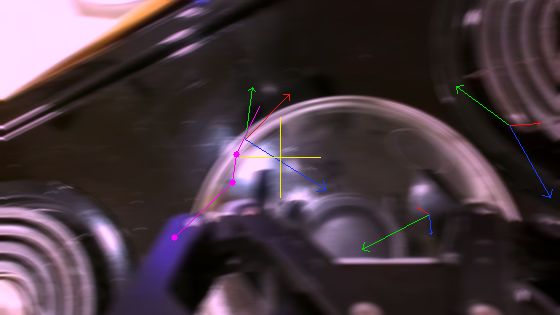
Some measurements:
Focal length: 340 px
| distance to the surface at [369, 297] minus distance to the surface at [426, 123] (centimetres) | -13.1 |
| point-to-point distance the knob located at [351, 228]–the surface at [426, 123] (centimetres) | 7.8 |
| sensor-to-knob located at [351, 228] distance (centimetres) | 20.8 |
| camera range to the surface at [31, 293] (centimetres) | 22.0 |
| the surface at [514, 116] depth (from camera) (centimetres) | 20.3 |
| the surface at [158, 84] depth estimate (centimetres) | 25.3 |
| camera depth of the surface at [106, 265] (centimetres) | 22.4 |
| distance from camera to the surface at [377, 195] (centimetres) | 21.1 |
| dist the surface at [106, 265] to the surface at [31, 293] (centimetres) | 4.9 |
